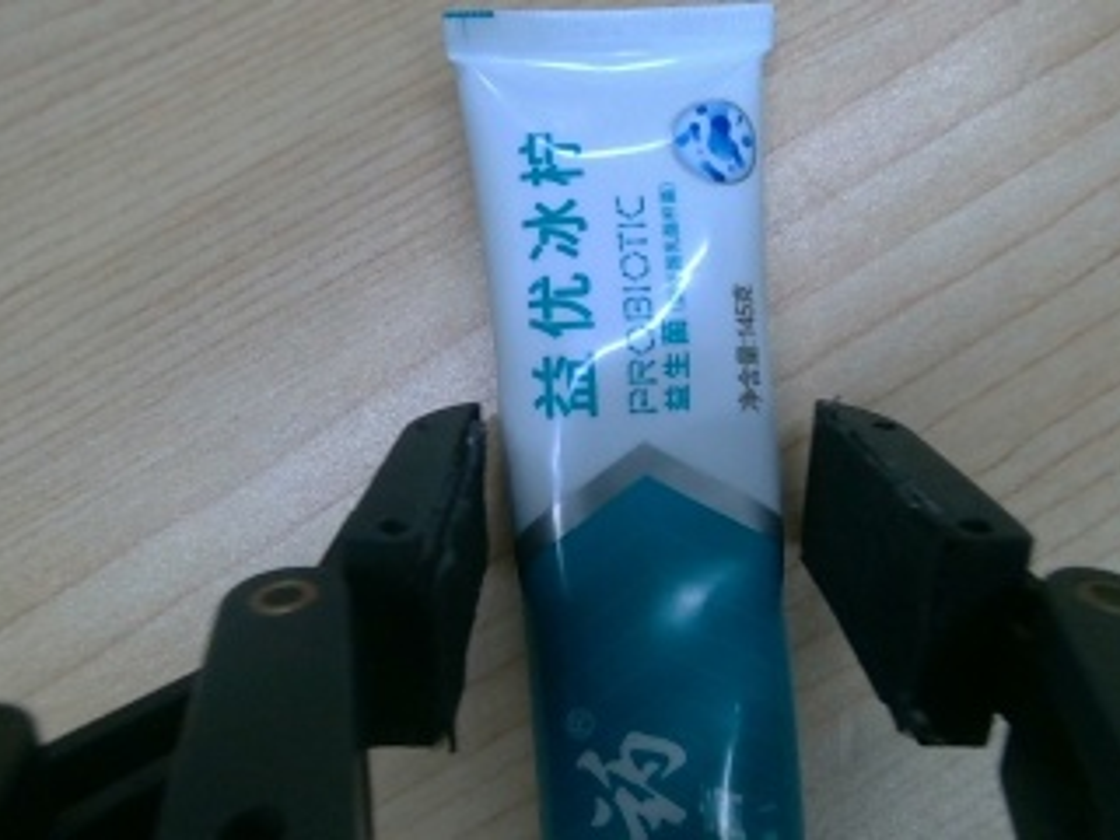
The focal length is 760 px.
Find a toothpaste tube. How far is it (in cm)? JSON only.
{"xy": [610, 96], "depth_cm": 10.2}
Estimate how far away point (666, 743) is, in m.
0.090
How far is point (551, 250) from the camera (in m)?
0.098
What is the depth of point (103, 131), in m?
0.119
